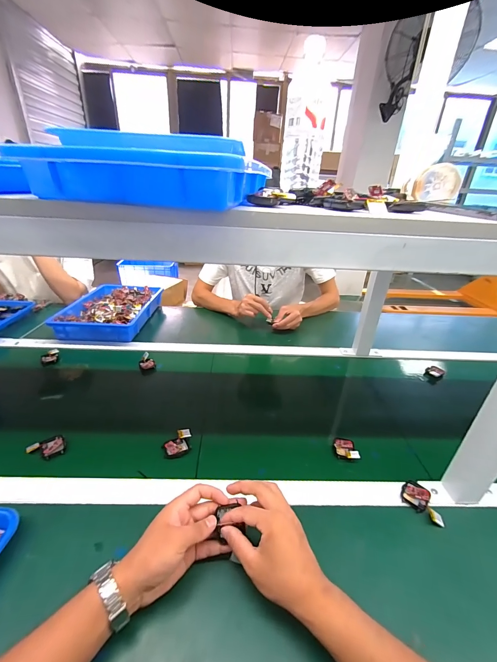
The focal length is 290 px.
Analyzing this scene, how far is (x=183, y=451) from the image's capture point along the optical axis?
0.511 metres

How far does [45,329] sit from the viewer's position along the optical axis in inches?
34.67

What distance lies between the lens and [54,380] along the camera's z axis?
1126 mm

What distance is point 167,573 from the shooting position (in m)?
0.313

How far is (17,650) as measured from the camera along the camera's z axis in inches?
9.98

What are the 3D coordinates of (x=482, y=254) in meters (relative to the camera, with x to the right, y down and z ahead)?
(0.255, -0.083, 0.311)

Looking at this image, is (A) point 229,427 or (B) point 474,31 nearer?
(A) point 229,427

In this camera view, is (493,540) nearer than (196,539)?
No

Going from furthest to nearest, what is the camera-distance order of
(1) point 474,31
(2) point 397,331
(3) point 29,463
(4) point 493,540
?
1. (1) point 474,31
2. (2) point 397,331
3. (3) point 29,463
4. (4) point 493,540

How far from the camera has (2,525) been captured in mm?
372

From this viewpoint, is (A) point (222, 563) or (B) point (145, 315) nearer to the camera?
(A) point (222, 563)

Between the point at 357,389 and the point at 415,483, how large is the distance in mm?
407

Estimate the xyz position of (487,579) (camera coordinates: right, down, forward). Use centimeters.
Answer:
(31.8, 33.1, 38.0)

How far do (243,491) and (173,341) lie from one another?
59.0 centimetres

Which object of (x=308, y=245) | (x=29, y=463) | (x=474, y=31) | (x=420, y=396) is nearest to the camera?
(x=308, y=245)

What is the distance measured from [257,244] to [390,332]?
1115mm

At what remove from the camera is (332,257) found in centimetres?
31.0

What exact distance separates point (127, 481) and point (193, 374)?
0.632 metres

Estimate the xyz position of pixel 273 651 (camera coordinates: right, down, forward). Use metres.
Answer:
(0.026, 0.338, 0.301)

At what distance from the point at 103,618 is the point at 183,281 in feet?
7.911

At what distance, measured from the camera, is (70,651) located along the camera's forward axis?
0.858ft

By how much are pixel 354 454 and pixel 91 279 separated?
3.478 ft

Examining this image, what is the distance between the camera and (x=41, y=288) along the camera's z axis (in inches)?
41.82
